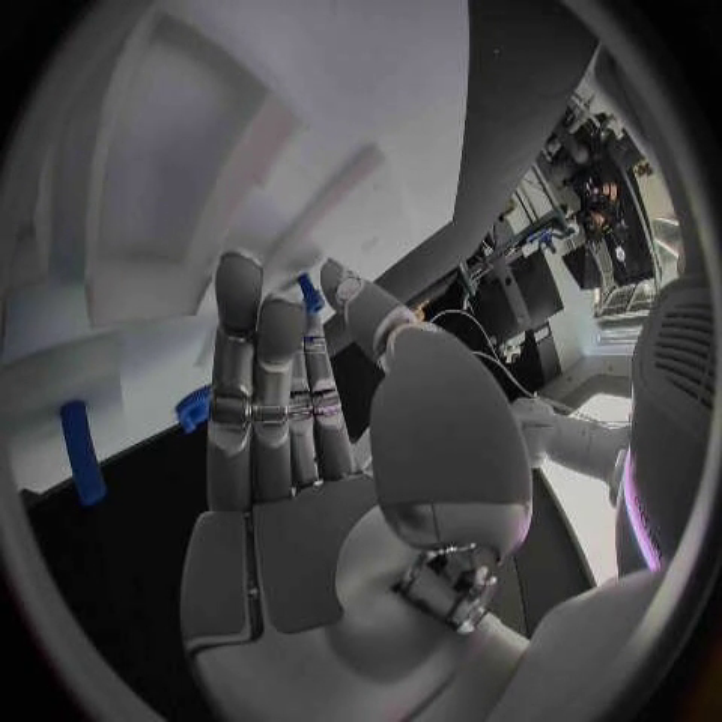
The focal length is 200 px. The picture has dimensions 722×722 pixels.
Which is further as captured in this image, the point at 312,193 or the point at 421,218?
the point at 421,218

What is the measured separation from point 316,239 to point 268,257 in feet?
0.088

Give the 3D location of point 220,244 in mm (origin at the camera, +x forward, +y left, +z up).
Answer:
(66, 55, 38)

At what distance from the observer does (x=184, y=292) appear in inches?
2.77

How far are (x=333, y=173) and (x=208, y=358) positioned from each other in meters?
0.146

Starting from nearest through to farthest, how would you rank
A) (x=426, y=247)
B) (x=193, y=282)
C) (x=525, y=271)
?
(x=193, y=282), (x=426, y=247), (x=525, y=271)

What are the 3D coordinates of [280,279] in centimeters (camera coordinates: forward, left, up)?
(11.1, 4.4, 3.9)

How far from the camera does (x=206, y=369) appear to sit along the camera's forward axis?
0.509ft

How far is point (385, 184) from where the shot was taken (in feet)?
0.299

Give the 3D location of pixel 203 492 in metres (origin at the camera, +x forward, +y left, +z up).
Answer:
(0.477, 0.479, -0.336)

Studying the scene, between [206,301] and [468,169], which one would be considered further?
[468,169]

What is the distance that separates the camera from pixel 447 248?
0.307 m

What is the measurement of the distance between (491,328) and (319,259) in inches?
49.86

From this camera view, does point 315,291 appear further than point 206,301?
Yes

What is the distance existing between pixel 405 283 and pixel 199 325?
34.8 cm

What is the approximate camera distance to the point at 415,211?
0.444ft

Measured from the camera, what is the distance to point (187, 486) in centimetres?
43.6

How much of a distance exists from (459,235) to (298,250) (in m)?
0.284

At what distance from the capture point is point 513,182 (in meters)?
0.172

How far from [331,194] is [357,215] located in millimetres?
26

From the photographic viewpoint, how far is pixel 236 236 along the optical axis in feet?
0.225

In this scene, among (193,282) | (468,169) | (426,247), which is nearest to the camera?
(193,282)

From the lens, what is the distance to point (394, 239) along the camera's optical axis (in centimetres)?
16.1
